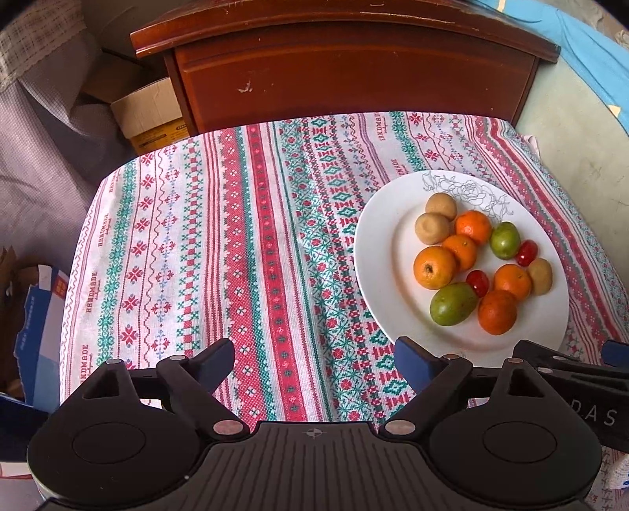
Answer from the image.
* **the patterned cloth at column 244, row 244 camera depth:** 238 mm
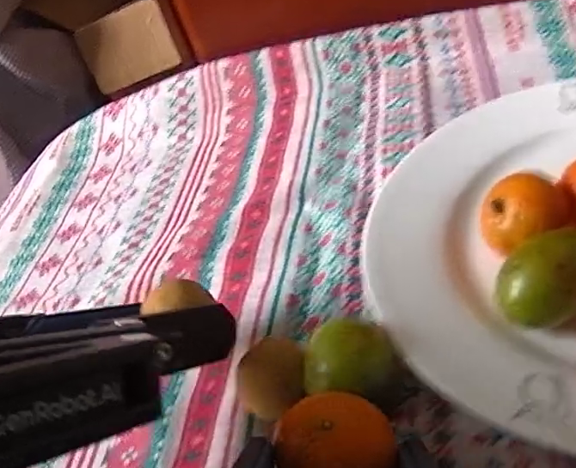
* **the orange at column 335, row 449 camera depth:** 128 mm
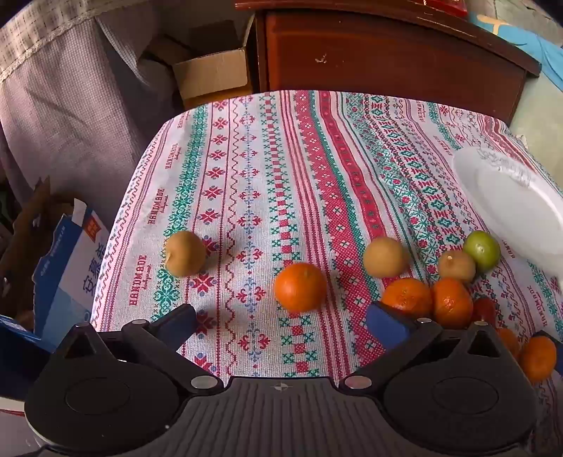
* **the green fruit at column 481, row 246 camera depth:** 152 mm
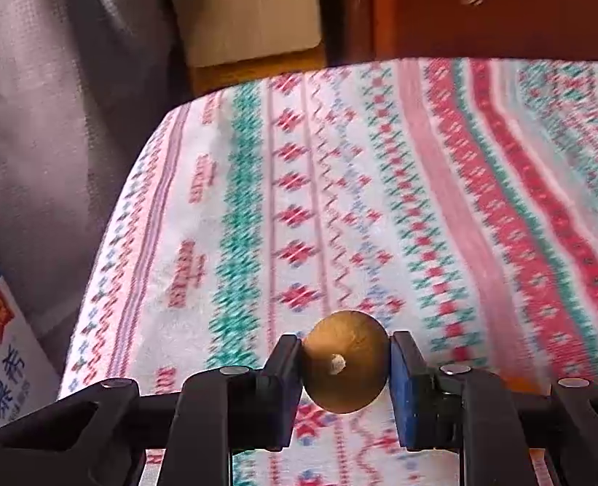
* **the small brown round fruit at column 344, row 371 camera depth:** 142 mm
